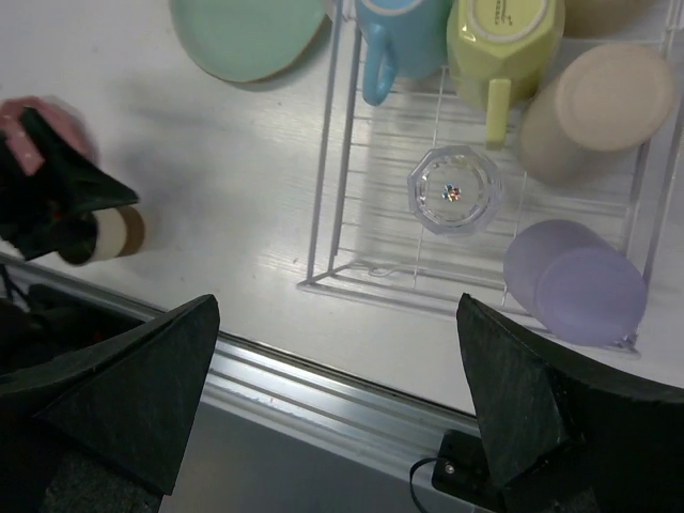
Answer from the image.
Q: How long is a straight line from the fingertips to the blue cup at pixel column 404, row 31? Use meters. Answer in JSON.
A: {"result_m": 0.244}
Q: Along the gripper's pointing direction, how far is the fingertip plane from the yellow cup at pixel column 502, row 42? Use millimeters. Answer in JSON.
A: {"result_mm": 192}
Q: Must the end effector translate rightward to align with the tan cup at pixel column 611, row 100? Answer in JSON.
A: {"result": true}
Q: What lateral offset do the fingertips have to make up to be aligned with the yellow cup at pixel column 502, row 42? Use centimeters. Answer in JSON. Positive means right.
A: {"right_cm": 10.0}
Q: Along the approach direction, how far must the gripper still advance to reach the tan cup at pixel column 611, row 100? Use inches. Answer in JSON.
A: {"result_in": 5.3}
